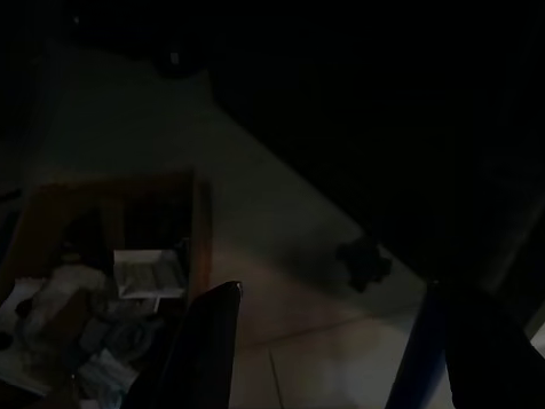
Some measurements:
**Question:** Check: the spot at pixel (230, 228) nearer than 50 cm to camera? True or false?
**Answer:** False.

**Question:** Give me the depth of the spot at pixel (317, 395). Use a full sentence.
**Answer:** The range from the camera to the spot at pixel (317, 395) is 70.8 cm.

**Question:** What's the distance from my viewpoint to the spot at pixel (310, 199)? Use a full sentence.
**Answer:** The spot at pixel (310, 199) appears at a camera distance of 95.9 cm.

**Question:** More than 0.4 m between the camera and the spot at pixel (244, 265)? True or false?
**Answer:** True.

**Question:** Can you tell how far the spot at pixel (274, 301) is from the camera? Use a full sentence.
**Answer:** Relative to the camera, the spot at pixel (274, 301) sits at a depth of 82.3 cm.

